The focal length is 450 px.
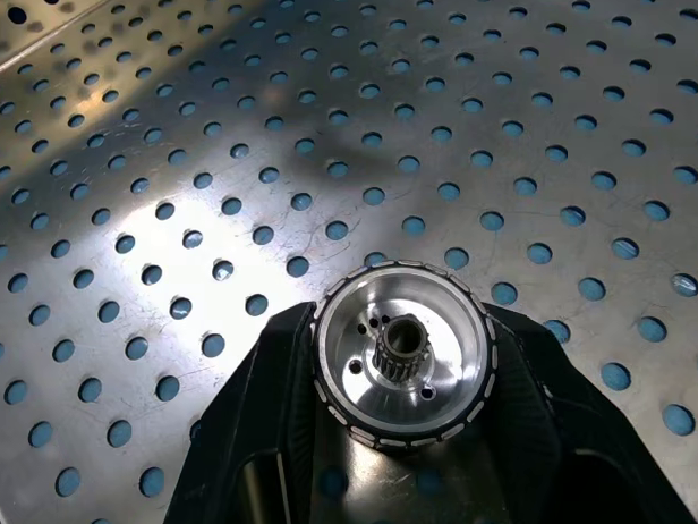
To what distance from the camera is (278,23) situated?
0.170 m

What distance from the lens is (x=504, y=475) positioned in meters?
0.078

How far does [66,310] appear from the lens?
120mm

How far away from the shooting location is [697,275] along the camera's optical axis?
106 millimetres

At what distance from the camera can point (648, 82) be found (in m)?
0.136

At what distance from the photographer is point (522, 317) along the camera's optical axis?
8.5 cm

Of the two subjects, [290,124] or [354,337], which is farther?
[290,124]

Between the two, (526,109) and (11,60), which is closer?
(526,109)

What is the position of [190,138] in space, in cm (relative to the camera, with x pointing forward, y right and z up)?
(14.5, -5.2, 4.0)

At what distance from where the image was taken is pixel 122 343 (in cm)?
11.3

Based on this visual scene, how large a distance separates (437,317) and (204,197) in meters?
0.082

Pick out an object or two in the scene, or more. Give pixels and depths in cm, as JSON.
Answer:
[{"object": "metal roller", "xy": [401, 354], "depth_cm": 7.6}]

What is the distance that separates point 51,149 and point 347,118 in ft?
0.343

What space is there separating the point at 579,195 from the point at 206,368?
4.21 inches

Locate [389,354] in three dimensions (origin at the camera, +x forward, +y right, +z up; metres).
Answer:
(0.077, 0.007, -0.016)

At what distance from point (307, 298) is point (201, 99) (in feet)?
0.287

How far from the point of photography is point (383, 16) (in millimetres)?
163

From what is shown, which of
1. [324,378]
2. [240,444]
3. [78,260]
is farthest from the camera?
[78,260]
